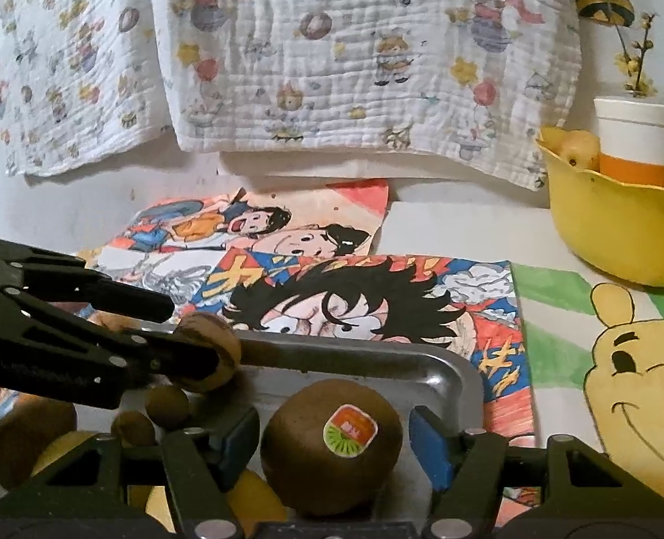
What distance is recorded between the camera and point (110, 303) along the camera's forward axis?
206 mm

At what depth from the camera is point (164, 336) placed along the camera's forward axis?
0.17 metres

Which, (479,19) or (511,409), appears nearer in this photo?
(511,409)

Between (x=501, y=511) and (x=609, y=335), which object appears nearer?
(x=501, y=511)

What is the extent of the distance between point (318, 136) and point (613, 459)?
1.357ft

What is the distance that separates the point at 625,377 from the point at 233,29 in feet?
1.61

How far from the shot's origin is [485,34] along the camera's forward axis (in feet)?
1.08

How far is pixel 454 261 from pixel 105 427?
0.30 m

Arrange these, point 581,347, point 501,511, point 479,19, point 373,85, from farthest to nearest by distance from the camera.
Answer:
point 373,85
point 479,19
point 581,347
point 501,511

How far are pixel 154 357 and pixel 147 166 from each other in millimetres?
498

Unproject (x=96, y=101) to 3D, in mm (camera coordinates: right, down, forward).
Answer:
(-366, -276, 515)

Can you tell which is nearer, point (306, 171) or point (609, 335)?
point (609, 335)

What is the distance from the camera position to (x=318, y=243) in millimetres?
407

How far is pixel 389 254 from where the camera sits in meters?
0.37

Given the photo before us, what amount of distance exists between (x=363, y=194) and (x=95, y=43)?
0.48 metres

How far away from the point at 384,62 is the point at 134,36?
0.33 m

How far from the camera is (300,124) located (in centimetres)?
44.3

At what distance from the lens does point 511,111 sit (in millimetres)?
362

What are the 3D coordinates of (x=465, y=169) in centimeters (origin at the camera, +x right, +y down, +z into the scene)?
(15.1, -11.7, 43.4)

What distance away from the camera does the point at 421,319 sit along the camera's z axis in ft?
0.91

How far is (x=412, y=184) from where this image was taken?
46.9 centimetres

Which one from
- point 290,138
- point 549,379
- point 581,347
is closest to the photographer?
point 549,379

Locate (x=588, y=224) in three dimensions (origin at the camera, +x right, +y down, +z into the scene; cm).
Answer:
(20.3, -4.2, 27.3)
